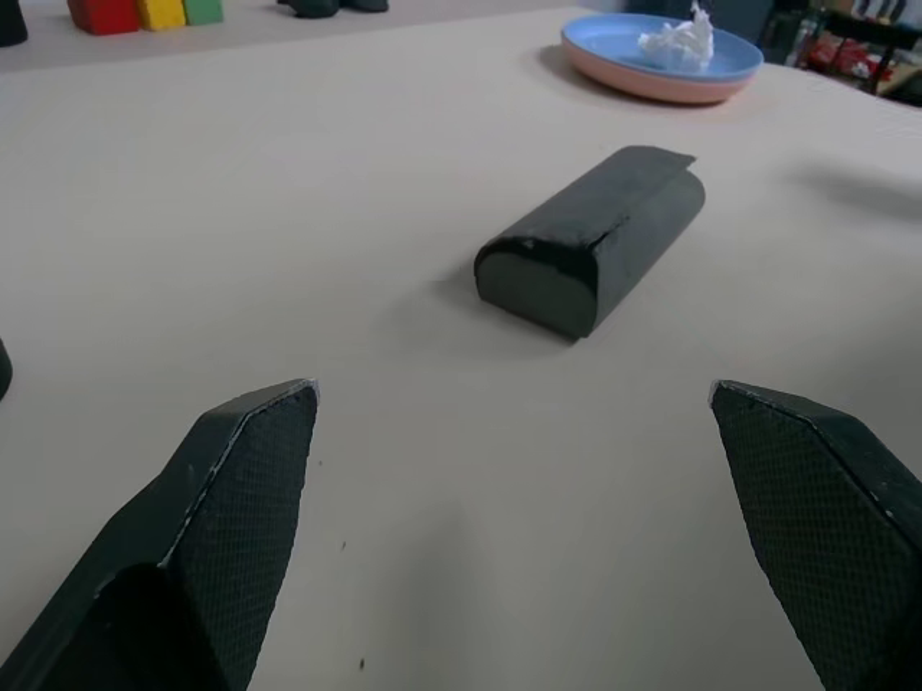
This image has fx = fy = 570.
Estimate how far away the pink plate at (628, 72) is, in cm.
51.5
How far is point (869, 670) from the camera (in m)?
0.062
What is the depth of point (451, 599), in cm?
14.8
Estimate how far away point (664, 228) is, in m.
0.275
